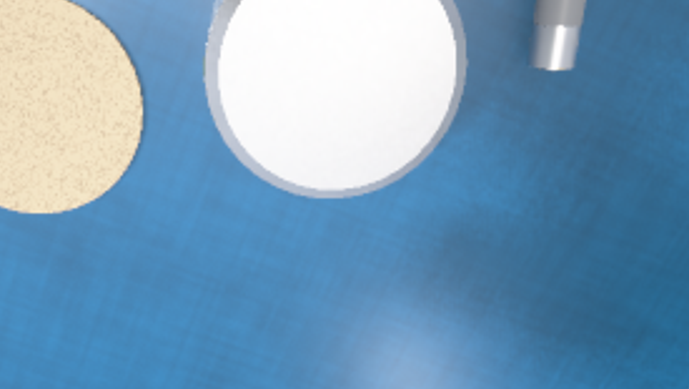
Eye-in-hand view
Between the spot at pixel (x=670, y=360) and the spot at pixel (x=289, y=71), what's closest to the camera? the spot at pixel (x=289, y=71)
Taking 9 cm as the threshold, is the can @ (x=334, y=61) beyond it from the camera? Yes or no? yes
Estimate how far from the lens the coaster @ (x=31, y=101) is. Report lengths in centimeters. approx. 31.6 cm
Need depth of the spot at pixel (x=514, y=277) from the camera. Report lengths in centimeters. approx. 37.6 cm
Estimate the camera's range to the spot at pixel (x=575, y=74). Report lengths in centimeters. approx. 35.1 cm
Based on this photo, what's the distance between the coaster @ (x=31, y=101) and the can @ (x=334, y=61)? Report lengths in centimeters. approx. 15.6 cm
